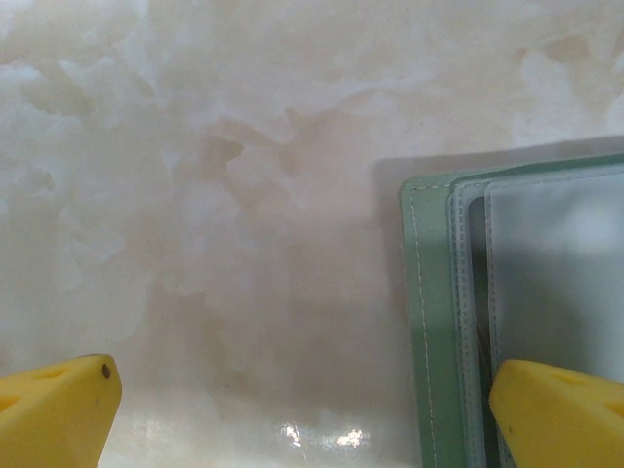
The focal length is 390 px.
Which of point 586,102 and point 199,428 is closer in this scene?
point 586,102

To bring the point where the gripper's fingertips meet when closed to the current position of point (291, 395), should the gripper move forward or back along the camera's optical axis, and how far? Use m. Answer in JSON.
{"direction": "forward", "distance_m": 0.019}

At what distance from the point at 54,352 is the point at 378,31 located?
0.146 meters

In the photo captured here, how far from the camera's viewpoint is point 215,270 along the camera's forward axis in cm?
11.7

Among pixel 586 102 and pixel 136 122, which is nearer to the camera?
pixel 586 102

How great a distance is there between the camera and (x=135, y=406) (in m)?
0.124

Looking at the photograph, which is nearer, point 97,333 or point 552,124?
point 552,124

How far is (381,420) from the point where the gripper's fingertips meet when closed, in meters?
0.030

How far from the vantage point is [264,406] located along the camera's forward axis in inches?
4.50

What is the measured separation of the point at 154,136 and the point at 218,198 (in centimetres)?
3.0

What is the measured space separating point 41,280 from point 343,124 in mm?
115

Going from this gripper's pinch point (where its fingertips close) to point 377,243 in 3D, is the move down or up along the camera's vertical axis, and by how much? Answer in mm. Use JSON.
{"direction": "up", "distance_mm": 33}

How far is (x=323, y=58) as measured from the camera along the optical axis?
0.362ft

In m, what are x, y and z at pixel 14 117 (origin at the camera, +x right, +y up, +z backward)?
(-0.103, 0.042, -0.133)

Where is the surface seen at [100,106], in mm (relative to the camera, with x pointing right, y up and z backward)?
(-68, 43, -126)

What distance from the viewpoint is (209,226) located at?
11.8 cm

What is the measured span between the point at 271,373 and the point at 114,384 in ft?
0.139

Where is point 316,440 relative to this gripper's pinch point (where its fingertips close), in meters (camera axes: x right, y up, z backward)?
(0.002, -0.025, -0.017)

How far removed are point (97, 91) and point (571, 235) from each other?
0.146m

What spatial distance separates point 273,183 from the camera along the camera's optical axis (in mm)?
114

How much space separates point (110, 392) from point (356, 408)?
6.5cm

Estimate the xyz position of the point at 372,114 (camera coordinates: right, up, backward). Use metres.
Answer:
(0.019, 0.034, -0.108)

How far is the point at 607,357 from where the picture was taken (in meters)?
0.092

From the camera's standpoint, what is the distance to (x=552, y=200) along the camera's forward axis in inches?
3.63

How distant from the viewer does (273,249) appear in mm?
114
